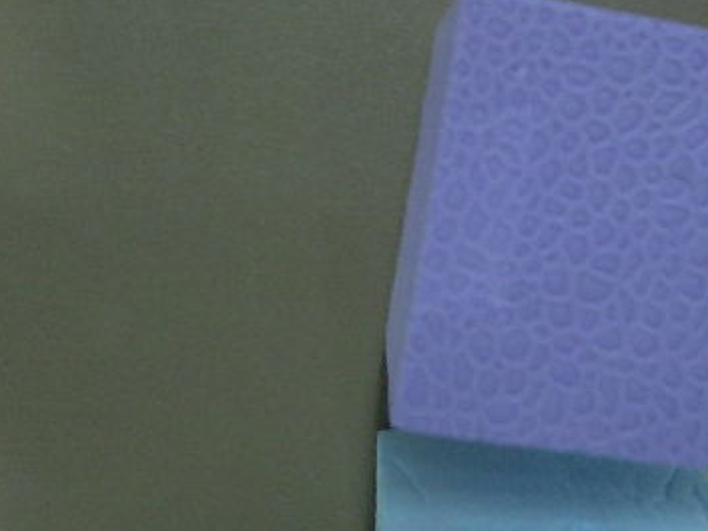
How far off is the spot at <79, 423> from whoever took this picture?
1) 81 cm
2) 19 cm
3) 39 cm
2)
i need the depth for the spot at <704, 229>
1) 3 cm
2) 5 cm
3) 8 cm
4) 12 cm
4)
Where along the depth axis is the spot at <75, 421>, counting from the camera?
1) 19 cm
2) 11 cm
1)
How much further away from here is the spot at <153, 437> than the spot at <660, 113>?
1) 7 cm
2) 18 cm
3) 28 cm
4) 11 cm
1)
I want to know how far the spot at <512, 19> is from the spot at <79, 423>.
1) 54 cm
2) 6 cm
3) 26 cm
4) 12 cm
4)
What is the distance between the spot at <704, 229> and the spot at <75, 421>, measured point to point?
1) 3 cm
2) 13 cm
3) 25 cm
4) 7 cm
2)
